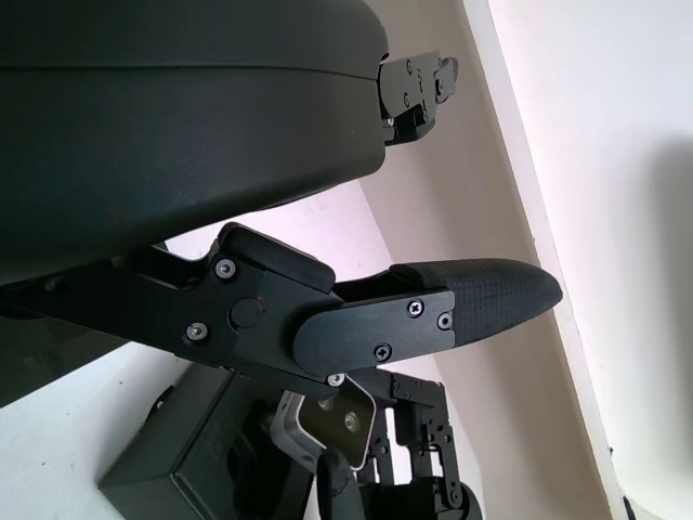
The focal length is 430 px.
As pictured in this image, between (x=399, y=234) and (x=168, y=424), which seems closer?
(x=168, y=424)

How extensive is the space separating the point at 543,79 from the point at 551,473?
600 mm

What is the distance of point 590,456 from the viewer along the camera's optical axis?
1.991ft

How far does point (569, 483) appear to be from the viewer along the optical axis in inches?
26.55

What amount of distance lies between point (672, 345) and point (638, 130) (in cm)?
28.8

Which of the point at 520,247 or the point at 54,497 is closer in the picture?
the point at 54,497

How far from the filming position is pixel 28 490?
14.1 centimetres

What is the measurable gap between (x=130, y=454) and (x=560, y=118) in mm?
504

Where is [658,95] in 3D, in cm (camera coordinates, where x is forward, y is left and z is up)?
(44.7, -33.3, 17.0)

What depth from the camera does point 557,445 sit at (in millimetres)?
647

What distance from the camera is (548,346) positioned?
0.57m

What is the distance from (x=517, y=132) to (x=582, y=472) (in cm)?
53.9

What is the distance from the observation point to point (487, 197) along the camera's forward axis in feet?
1.68

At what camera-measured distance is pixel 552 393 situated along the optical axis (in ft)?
1.98

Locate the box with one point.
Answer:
(200, 460)

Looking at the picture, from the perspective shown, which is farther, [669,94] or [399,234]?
[399,234]

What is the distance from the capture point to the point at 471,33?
1.386 feet

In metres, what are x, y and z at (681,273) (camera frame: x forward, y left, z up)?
(0.512, -0.409, -0.021)
